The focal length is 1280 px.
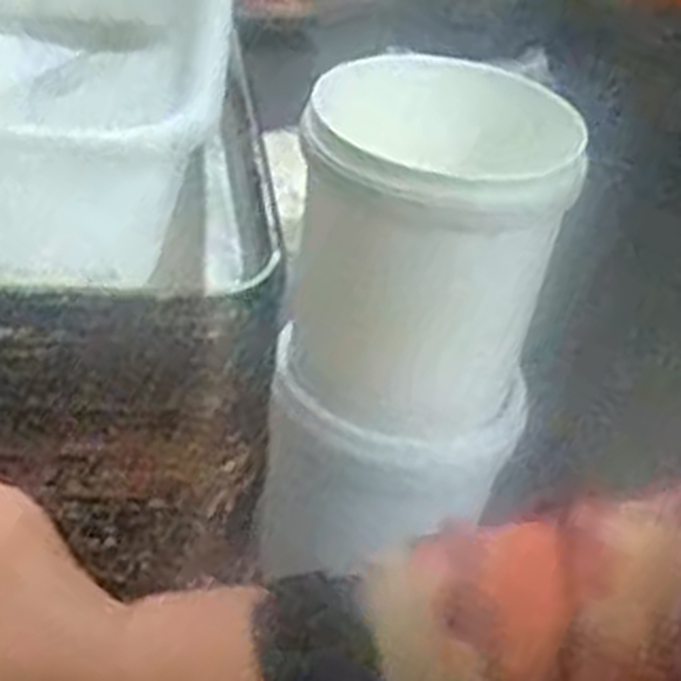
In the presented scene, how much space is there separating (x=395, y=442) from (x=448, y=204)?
0.34 meters

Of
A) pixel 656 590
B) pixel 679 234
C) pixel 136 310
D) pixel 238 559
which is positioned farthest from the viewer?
pixel 679 234

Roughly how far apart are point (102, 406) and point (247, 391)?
0.205ft

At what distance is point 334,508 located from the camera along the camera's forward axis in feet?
5.05

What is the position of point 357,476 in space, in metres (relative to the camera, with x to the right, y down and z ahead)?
(0.019, 0.159, 1.533)

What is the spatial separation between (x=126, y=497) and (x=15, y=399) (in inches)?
3.05

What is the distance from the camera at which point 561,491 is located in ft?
5.30

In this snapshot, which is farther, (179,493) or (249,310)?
(179,493)

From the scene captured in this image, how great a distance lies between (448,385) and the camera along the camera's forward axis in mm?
1502

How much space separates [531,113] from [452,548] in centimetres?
107.6

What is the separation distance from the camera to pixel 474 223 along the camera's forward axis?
1344mm

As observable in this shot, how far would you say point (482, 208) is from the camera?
51.96 inches

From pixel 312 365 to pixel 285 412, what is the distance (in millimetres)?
65

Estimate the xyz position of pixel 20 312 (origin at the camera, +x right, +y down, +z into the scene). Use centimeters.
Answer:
(-12.7, -1.1, 50.2)

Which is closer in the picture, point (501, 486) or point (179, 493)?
point (179, 493)

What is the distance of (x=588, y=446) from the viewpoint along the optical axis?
5.187 ft

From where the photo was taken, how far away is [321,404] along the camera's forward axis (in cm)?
148.6

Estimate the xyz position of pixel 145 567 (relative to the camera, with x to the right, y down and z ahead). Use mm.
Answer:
(-92, 107, 608)

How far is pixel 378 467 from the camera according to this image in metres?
1.54

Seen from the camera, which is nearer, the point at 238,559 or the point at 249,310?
the point at 249,310

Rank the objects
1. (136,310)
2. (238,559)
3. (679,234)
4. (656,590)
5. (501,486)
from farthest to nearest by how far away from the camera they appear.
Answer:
(501,486) → (679,234) → (238,559) → (136,310) → (656,590)

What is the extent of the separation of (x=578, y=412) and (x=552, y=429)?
0.120ft

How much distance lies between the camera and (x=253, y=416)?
0.57m
